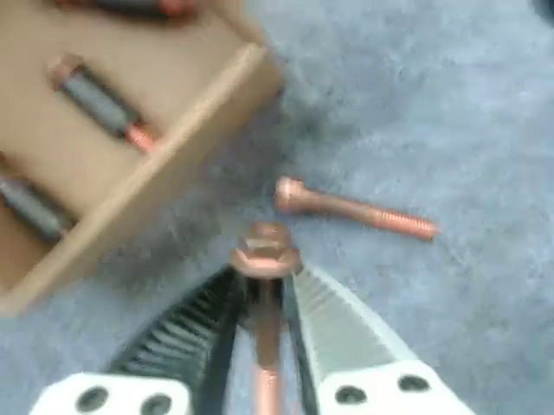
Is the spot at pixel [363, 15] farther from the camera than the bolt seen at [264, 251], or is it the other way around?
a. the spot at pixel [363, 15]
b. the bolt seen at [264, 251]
a

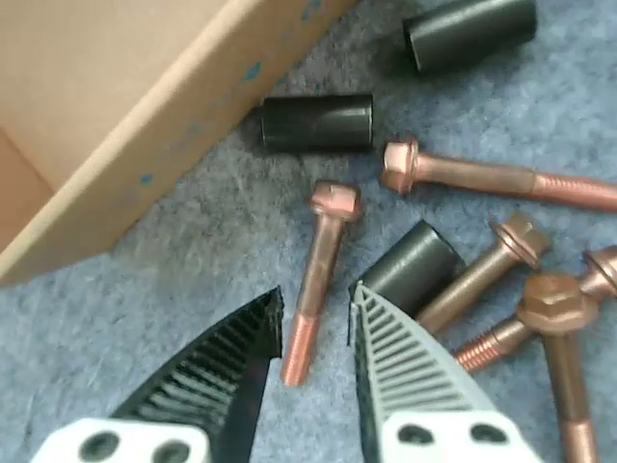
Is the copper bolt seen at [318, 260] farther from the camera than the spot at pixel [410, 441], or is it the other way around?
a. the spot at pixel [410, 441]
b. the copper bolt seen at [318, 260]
b

